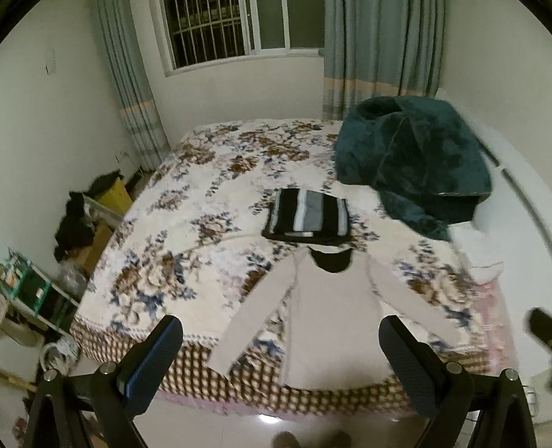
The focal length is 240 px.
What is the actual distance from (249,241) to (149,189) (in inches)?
29.62

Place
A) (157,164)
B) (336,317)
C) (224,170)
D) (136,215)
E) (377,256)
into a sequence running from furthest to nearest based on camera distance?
(157,164) → (224,170) → (136,215) → (377,256) → (336,317)

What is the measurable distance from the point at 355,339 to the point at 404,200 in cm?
63.6

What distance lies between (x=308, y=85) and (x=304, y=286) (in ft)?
4.999

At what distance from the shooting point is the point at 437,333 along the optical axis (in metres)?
0.591

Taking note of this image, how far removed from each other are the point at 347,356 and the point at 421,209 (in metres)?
0.697

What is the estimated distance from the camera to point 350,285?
75.3 centimetres

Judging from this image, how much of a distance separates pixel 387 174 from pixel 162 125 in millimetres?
2022

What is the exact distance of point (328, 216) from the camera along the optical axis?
859mm

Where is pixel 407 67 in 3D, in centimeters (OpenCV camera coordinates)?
(90.6, -113.3, 123.0)

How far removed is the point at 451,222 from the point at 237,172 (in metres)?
1.069

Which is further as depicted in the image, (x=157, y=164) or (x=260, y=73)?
(x=157, y=164)

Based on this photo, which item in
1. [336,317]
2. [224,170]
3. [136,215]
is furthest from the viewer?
[224,170]

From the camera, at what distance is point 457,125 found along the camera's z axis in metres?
0.840

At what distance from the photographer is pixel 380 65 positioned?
52.03 inches

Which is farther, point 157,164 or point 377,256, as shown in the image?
point 157,164

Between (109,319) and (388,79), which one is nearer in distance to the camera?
(109,319)

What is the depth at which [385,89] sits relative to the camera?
1.450m

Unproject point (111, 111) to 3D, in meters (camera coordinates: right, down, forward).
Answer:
(-1.527, -1.090, 1.668)

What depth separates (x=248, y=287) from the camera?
0.773m

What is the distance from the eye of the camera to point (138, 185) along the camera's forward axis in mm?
2144

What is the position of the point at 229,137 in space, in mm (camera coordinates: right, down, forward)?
(-306, -586, 1514)

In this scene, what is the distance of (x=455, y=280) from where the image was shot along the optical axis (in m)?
0.711
